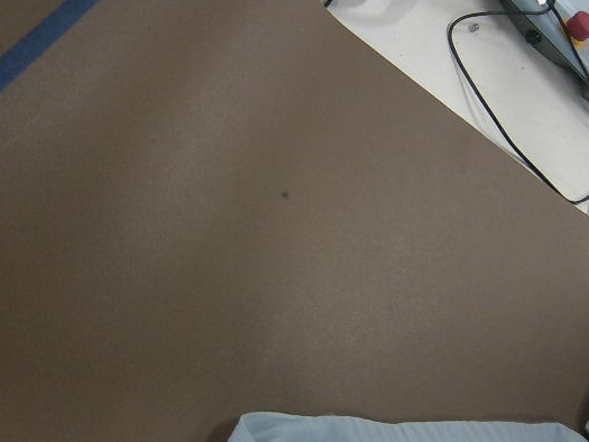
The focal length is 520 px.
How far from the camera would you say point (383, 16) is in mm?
482

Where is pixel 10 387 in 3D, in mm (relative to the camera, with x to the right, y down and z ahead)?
(-91, 54, 165)

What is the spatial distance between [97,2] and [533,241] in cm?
25.9

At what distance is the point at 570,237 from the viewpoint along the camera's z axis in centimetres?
31.6

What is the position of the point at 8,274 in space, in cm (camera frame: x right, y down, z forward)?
(-9.8, 1.8, 17.7)

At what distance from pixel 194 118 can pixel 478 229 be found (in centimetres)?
16.1

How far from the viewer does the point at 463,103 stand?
49.0 centimetres

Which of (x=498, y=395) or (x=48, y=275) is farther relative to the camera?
(x=498, y=395)

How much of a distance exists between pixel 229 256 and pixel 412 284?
9.3 centimetres

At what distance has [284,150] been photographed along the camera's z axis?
0.811 ft

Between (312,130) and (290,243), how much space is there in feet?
0.206

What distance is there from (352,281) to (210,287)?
2.65 inches

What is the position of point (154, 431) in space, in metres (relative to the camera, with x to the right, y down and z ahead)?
(-0.049, 0.073, 0.179)

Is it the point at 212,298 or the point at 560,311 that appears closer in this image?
the point at 212,298

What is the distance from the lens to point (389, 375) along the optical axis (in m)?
0.228

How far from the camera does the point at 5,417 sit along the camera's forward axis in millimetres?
162

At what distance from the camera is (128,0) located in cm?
23.8

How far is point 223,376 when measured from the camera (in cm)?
19.7

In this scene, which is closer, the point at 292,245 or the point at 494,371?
the point at 292,245

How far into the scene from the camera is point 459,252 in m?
0.272

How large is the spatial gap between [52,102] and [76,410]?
0.385 ft

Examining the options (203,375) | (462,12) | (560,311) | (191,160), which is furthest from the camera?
(462,12)

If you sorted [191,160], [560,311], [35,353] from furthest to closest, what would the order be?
[560,311] > [191,160] > [35,353]
